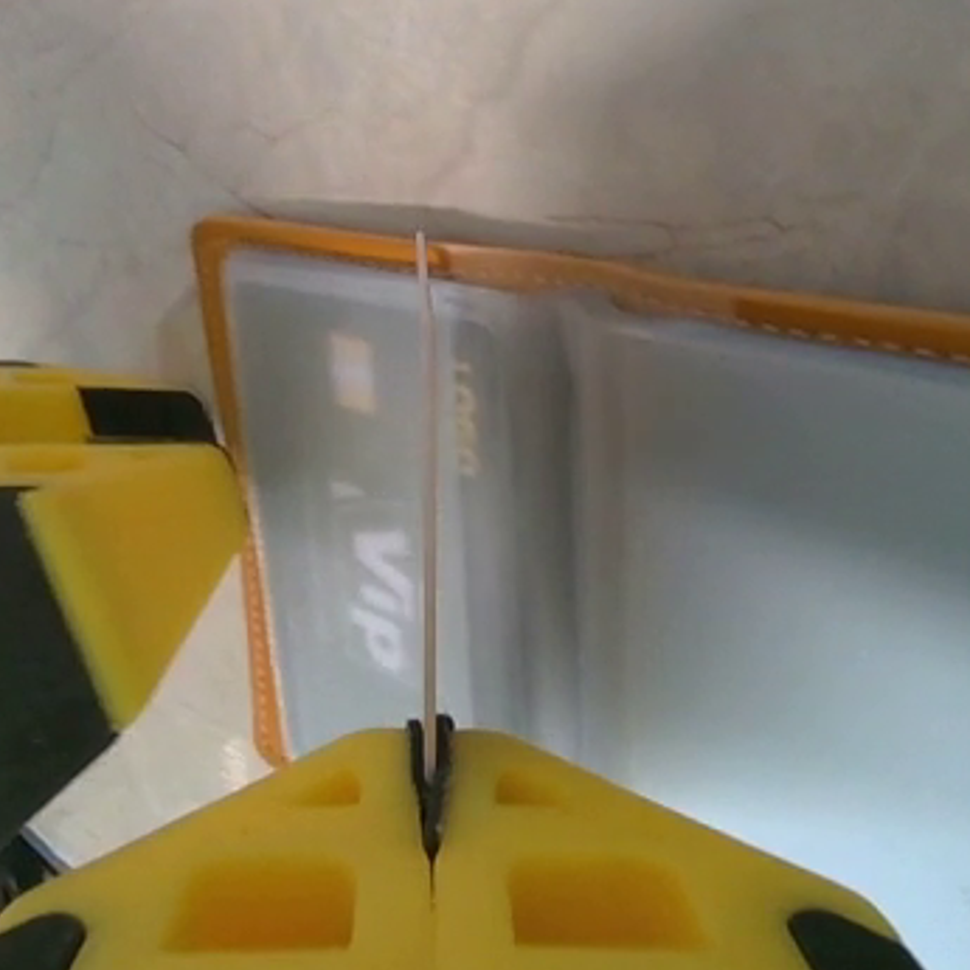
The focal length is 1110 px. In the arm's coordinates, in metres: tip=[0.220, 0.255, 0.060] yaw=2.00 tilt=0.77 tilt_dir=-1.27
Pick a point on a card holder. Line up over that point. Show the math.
Card holder: pixel (937, 600)
Going straight down, the gripper lands at: (725, 573)
Error right in the picture ~ 0.023 m
Error up in the picture ~ 0.006 m (as if seen from straight overhead; perspective puts the point's pixel below the landing spot)
Picture right, in the arm's axes = (cos(yaw), sin(yaw)) = (cos(2.00), sin(2.00)) = (-0.416, 0.909)
Picture up, in the arm's axes = (-sin(yaw), cos(yaw)) = (-0.909, -0.416)
Move = error right * picture right + error up * picture up = 0.023 * (-0.416, 0.909) + 0.006 * (-0.909, -0.416) = (-0.015, 0.018) m
Target = tip + move = (0.220, 0.255) + (-0.015, 0.018) = (0.205, 0.273) m
Distance to move = sqrt((-0.015)**2 + 0.018**2) = 0.023 m
Already lined up (within 0.02 m)? 0.023 >= 0.02, so no
